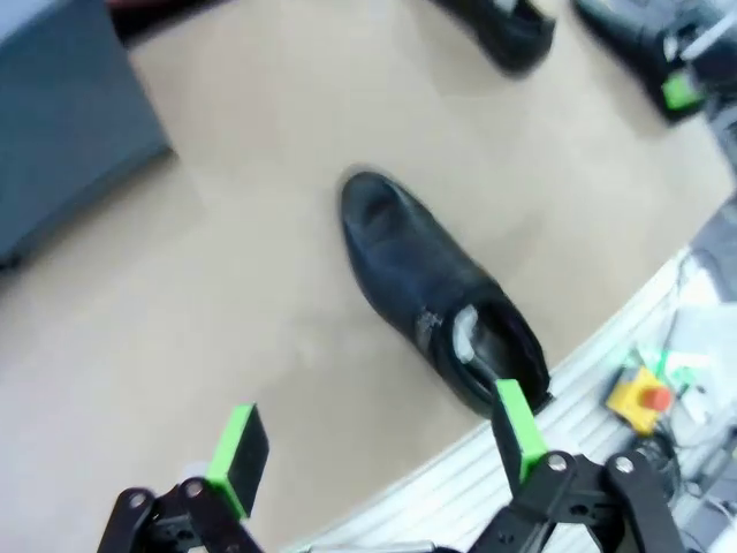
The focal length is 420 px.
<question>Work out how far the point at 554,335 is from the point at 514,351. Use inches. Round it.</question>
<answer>approx 4 inches</answer>
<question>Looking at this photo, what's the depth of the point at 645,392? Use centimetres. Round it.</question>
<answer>I'd estimate 49 centimetres.</answer>
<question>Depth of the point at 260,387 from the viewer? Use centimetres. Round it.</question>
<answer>About 37 centimetres.</answer>
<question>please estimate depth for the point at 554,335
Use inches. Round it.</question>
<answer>Estimated at 16 inches.</answer>
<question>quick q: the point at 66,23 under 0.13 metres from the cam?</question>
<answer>no</answer>
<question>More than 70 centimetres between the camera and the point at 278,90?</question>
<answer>no</answer>
